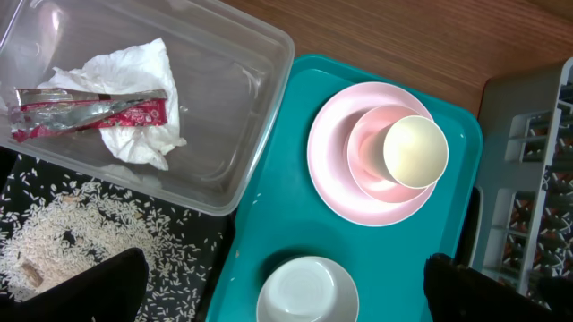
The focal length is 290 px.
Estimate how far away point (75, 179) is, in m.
0.33
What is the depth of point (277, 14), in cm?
38.2
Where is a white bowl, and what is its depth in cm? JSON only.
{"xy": [309, 292], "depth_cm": 37.4}
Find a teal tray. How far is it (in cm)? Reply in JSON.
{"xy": [289, 227], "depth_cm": 37.5}
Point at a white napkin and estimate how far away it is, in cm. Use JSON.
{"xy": [132, 71], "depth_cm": 31.9}
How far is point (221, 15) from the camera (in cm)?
27.5
